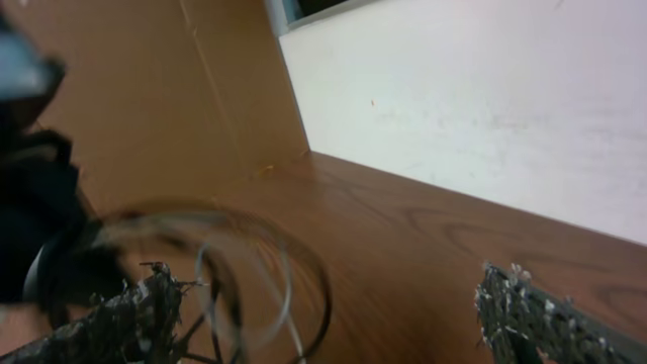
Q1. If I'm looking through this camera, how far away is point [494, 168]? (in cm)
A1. about 52.4 cm

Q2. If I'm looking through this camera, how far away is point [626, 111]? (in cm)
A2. about 36.0 cm

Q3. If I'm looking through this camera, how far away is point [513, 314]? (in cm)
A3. about 7.7 cm

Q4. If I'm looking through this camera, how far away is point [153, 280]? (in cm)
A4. about 9.2 cm

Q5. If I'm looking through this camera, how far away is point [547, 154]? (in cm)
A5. about 44.7 cm

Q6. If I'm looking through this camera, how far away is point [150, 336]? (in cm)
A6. about 8.8 cm

